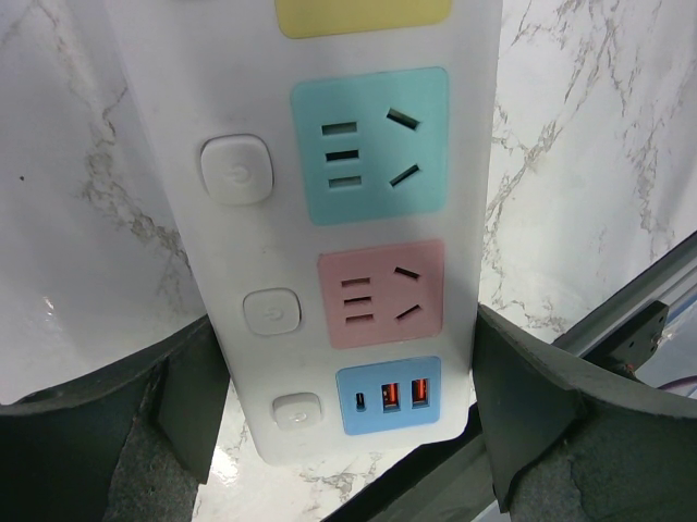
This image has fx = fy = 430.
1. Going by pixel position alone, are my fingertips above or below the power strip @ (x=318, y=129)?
In the frame, the fingertips are below the power strip @ (x=318, y=129).
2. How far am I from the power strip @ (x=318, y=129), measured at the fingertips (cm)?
The straight-line distance between the gripper tips and the power strip is 7.5 centimetres.
